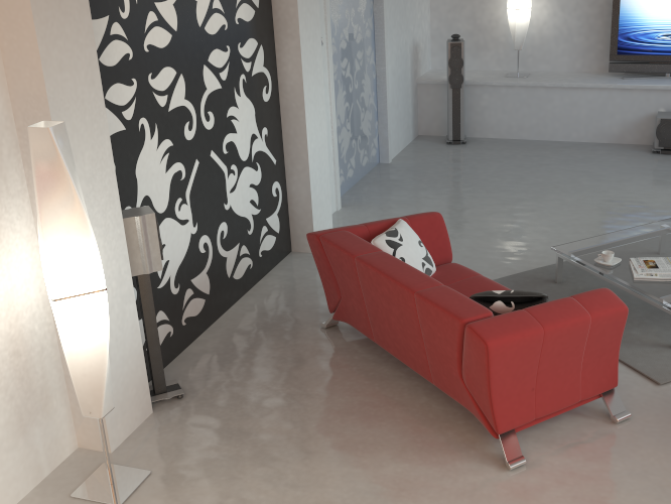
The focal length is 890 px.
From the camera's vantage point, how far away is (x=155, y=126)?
514cm

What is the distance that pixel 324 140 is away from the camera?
704 centimetres

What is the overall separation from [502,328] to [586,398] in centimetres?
79

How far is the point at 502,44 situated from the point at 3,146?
7.28 meters

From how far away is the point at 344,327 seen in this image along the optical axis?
581cm

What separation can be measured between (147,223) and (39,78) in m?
1.01

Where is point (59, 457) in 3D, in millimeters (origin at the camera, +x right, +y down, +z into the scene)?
(-1386, 1034, 4567)

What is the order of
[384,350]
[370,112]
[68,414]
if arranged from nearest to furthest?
1. [68,414]
2. [384,350]
3. [370,112]

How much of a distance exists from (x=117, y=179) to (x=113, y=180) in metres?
0.39

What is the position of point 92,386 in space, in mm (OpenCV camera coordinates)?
(-1099, 609, 4097)

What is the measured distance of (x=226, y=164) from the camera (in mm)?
5968

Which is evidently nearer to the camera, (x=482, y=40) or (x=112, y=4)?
(x=112, y=4)

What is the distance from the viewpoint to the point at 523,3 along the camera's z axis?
31.4ft

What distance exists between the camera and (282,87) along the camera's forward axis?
6620 mm

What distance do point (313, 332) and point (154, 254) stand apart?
1392mm

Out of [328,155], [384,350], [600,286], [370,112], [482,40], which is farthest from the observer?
[482,40]

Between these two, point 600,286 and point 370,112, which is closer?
point 600,286

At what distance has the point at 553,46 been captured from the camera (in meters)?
9.98

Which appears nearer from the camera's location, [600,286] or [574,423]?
[574,423]

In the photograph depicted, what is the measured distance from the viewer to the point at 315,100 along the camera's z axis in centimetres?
680

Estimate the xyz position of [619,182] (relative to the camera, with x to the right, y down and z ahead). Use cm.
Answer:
(266, -65, 827)

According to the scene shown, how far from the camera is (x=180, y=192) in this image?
17.9 feet

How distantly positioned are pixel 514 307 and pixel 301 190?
280 cm
